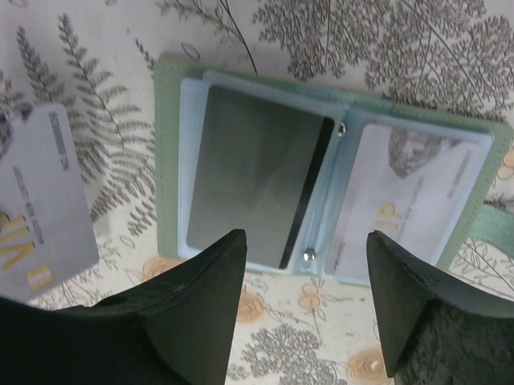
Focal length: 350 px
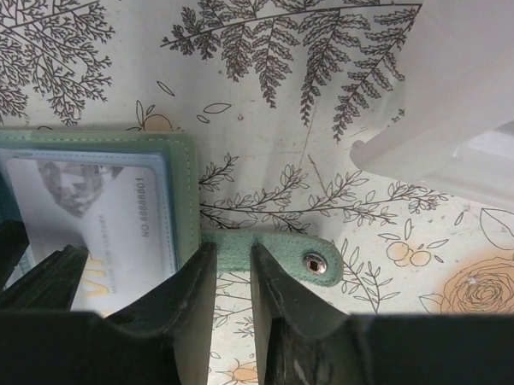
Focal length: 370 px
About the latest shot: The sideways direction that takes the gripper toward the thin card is left.
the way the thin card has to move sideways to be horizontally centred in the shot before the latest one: left.
